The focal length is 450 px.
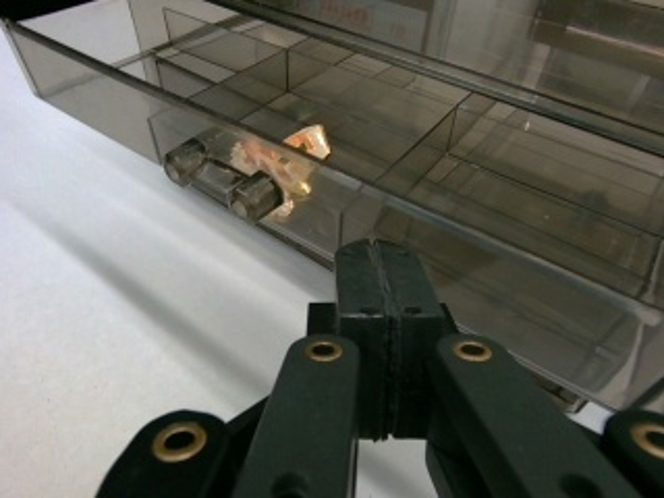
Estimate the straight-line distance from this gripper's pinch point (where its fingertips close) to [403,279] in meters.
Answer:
0.025

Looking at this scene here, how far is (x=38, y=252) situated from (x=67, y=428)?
3.80 inches

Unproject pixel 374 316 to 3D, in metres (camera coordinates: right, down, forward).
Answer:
(0.007, 0.012, 0.077)

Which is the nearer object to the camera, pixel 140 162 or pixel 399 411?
pixel 399 411

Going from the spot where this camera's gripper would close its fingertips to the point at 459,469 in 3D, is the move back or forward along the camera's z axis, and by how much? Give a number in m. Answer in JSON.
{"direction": "back", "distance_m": 0.047}

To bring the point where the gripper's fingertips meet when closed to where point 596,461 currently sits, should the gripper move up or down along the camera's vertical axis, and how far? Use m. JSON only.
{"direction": "down", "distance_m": 0.017}

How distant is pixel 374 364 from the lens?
7.8 centimetres

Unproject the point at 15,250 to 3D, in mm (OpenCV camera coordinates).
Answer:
(-151, 1, 215)

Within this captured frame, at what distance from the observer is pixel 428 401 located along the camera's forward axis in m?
0.076

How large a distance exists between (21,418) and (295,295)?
0.110m

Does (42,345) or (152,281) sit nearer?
(42,345)

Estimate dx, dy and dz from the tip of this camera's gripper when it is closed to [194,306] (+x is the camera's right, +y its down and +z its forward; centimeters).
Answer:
(-6.9, 1.8, 8.3)

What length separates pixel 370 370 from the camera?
0.254 ft

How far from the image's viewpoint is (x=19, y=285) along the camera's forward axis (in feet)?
0.654

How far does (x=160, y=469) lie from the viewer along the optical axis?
0.167ft

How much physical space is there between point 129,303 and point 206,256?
0.040m

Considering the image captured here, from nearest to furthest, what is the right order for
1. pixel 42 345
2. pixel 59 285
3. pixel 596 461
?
pixel 596 461
pixel 42 345
pixel 59 285

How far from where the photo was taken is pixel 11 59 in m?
0.362

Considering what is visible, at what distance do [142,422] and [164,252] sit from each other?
0.085m

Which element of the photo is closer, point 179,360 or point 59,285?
point 179,360

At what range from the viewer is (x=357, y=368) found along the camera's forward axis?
6.7 centimetres

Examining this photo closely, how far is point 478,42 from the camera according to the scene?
24.1cm

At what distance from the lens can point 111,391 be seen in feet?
0.546

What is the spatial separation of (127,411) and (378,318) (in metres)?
0.125

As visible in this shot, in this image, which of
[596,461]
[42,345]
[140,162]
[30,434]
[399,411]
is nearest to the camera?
[596,461]

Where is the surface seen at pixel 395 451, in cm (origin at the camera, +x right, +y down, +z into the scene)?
(2.2, 7.0, 15.5)
